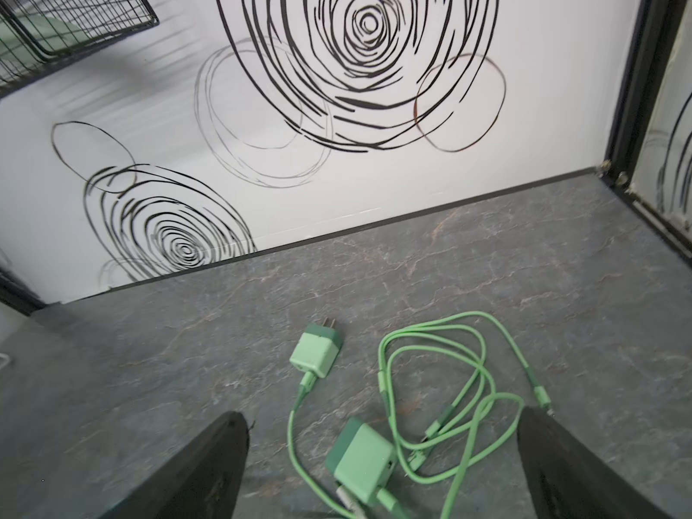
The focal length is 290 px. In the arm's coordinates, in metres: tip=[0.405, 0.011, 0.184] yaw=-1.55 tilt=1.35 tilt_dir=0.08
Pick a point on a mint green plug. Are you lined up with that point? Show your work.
Mint green plug: at (314, 354)
Where the gripper would land if lowered straight down: below the picture
Offset right in the picture ≈ -0.118 m
Offset up in the picture ≈ 0.135 m
Picture right, in the arm's axes = (cos(yaw), sin(yaw)) = (cos(-1.55), sin(-1.55)) = (0.021, -1.000)
Picture up, in the arm's axes = (-sin(yaw), cos(yaw)) = (1.000, 0.021)
Move = offset right × picture right + offset up × picture up = -0.118 × (0.021, -1.000) + 0.135 × (1.000, 0.021) = (0.133, 0.121) m
Goal = tip + move = (0.405, 0.011) + (0.133, 0.121) = (0.538, 0.132) m
Distance to move = √(0.133² + 0.121²) = 0.180 m
Lined up (within 0.02 m)? 0.180 ≥ 0.02, so no
